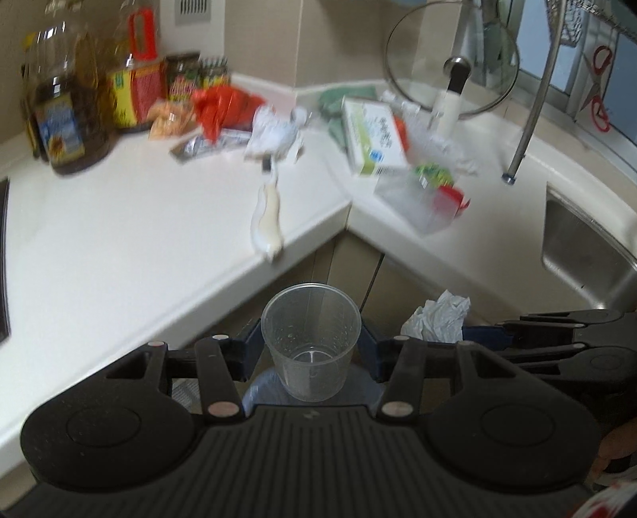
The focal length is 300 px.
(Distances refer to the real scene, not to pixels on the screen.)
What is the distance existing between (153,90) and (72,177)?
19.7cm

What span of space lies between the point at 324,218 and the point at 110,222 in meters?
0.238

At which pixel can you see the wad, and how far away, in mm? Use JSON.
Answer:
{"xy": [438, 318], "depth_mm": 174}

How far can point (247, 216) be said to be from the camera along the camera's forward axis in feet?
0.969

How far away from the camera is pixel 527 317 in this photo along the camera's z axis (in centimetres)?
17.0

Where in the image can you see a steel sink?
[585, 251]

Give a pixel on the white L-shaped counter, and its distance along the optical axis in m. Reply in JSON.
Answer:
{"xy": [119, 247], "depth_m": 0.248}

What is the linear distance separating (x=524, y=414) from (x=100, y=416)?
0.098 meters

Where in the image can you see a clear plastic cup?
[312, 342]

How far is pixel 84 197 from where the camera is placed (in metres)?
0.299

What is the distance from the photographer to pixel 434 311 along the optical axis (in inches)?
7.01

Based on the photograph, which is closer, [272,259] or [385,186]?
[272,259]

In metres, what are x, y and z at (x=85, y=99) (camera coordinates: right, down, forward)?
(-0.325, -0.218, 0.289)

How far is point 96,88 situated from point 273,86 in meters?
0.311

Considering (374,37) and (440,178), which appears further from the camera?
(374,37)

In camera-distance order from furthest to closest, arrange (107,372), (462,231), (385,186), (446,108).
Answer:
(446,108), (385,186), (462,231), (107,372)

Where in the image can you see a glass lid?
(454, 67)

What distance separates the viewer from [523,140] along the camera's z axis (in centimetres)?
38.8

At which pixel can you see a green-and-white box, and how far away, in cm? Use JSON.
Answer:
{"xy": [374, 135], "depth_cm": 37.2}

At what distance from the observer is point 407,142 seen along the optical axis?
0.383 meters

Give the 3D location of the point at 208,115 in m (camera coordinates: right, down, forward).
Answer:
(-0.133, -0.176, 0.340)

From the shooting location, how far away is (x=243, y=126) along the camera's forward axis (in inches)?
15.48

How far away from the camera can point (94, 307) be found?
0.649 ft
